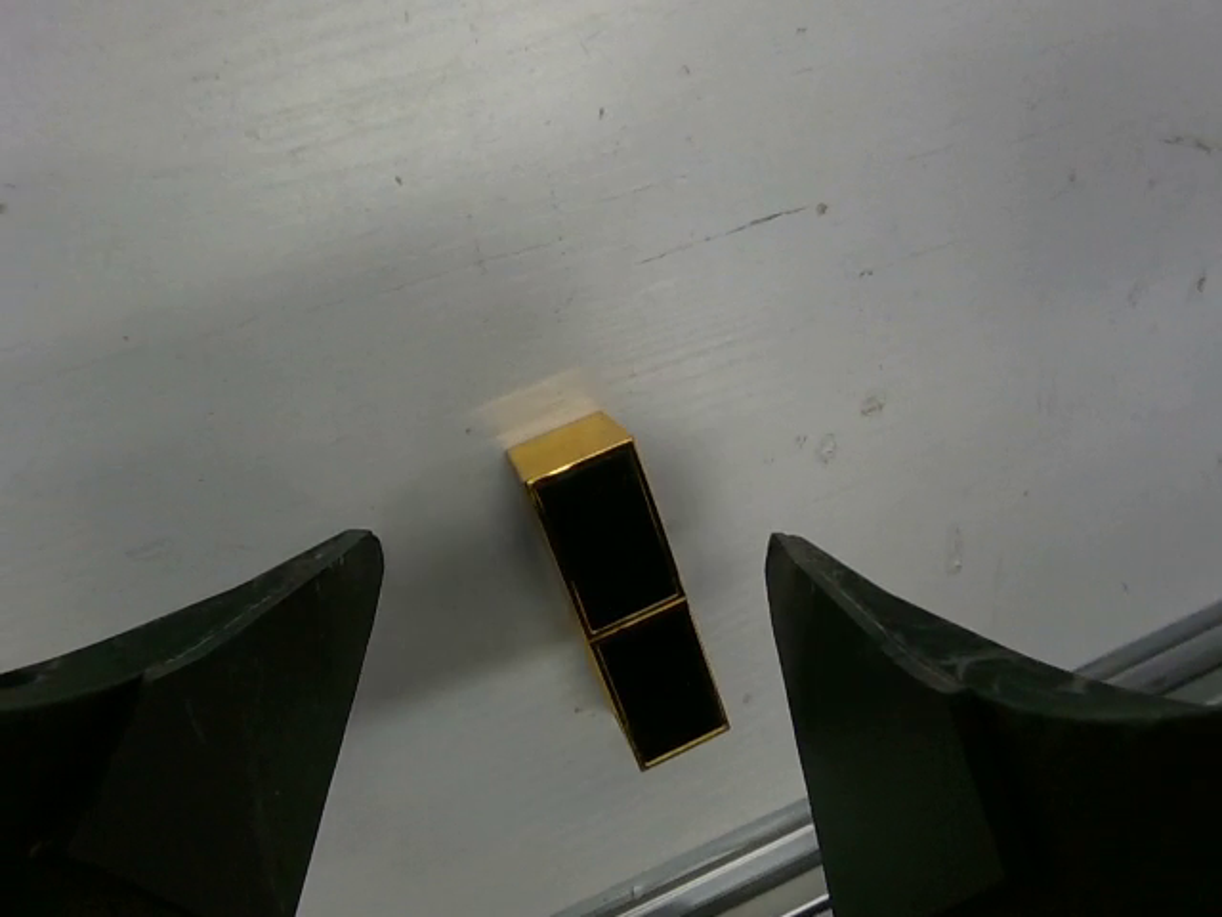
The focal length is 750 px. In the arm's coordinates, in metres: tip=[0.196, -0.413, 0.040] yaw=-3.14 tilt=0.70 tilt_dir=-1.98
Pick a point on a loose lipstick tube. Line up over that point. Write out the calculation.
Loose lipstick tube: at (617, 583)
Spot straight below the gripper: (569, 550)
Offset right in the picture ≈ 0.009 m
Offset up in the picture ≈ -0.007 m
Picture right, in the arm's axes = (cos(yaw), sin(yaw)) = (cos(-3.14), sin(-3.14)) = (-1.000, -0.002)
Picture up, in the arm's axes = (-sin(yaw), cos(yaw)) = (0.002, -1.000)
Move = offset right * picture right + offset up * picture up = 0.009 * (-1.000, -0.002) + (-0.007) * (0.002, -1.000) = (-0.009, 0.007) m
Target = tip + move = (0.196, -0.413) + (-0.009, 0.007) = (0.187, -0.406) m
Distance to move = sqrt((-0.009)^2 + 0.007^2) = 0.011 m
Lined up already (within 0.02 m)? 0.011 < 0.02, so yes
